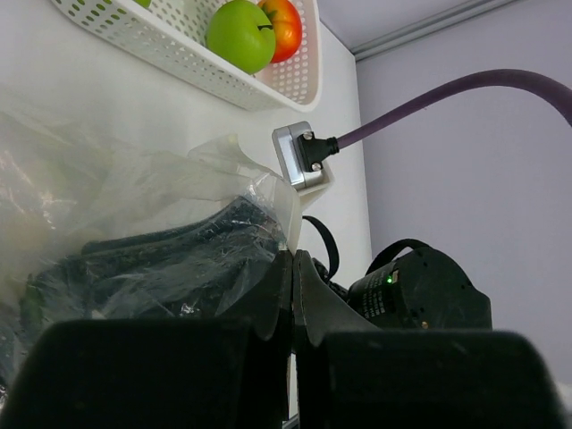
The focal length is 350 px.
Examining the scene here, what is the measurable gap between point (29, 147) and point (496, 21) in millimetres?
840

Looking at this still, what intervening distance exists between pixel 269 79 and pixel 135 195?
29.0 centimetres

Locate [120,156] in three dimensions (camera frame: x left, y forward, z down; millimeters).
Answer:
(157, 320, -54)

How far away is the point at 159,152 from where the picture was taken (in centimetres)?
35.5

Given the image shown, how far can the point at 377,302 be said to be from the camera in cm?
18.2

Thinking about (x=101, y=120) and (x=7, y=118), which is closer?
(x=7, y=118)

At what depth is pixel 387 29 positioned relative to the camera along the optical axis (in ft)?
2.602

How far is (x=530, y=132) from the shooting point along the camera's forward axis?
66.3 centimetres

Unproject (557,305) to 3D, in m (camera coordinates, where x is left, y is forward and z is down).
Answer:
(-0.480, 0.621, 0.162)

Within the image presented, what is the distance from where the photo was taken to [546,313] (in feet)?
2.064

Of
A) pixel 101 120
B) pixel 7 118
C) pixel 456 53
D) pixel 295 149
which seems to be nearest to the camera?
pixel 295 149

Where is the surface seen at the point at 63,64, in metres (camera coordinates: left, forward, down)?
(0.190, 0.289, -0.126)

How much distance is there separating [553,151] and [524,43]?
0.225m

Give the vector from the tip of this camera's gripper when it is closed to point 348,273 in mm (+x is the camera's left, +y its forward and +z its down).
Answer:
(-111, 531, 95)

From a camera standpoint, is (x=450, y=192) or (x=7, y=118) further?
(x=450, y=192)

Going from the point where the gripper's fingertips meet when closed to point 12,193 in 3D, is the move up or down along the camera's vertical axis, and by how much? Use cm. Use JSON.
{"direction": "up", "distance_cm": 3.5}

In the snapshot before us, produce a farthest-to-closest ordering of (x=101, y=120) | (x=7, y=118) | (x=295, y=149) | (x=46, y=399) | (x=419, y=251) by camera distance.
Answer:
(x=101, y=120), (x=7, y=118), (x=295, y=149), (x=419, y=251), (x=46, y=399)

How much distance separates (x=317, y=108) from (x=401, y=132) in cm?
26.0

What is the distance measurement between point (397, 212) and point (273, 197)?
0.670 metres

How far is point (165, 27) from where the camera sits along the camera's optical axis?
27.4 cm

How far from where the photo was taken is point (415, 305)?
167 millimetres

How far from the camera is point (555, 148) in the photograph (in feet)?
2.097

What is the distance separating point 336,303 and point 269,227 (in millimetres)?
100

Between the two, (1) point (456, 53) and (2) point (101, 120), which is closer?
(2) point (101, 120)

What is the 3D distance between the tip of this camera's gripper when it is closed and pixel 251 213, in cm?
4.7

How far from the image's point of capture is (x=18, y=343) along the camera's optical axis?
0.750 feet

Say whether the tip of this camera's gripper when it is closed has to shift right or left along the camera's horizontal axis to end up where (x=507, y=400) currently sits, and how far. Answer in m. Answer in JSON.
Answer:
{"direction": "right", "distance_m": 0.018}
